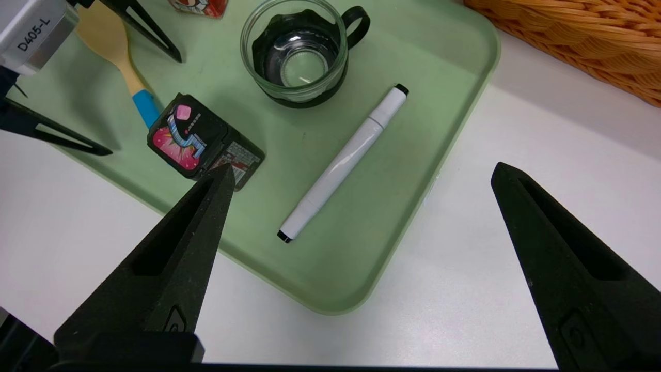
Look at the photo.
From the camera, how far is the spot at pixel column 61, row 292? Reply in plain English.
The spot at pixel column 61, row 292 has a depth from the camera of 28.3 centimeters.

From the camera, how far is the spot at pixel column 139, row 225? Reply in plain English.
The spot at pixel column 139, row 225 has a depth from the camera of 28.4 centimeters.

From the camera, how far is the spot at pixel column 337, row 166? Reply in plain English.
The spot at pixel column 337, row 166 has a depth from the camera of 26.0 centimeters.

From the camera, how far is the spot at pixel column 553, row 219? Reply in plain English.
The spot at pixel column 553, row 219 has a depth from the camera of 8.5 centimeters.

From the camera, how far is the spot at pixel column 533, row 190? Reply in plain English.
The spot at pixel column 533, row 190 has a depth from the camera of 9.4 centimeters.

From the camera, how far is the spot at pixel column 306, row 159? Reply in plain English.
The spot at pixel column 306, row 159 has a depth from the camera of 27.7 centimeters.

